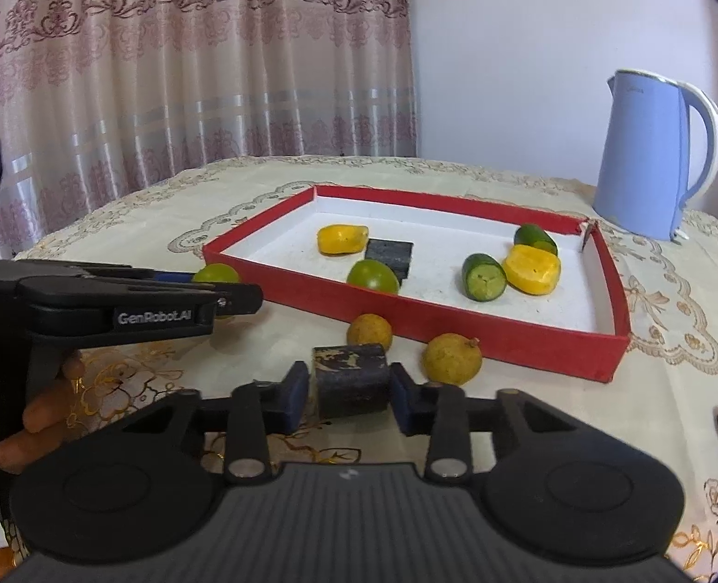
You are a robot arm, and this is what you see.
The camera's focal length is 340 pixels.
I want to know how far pixel (454, 216) is from the camera. Give it in inches.
13.7
Quick check: how far is pixel (298, 516) from the tray wall near (497, 325) in inches?
6.2
How far from pixel (118, 71) is pixel (255, 342) in inches?
39.0
Work out how far the tray wall near (497, 325) is from the camera's viewpoint. Give it in inches.
6.9
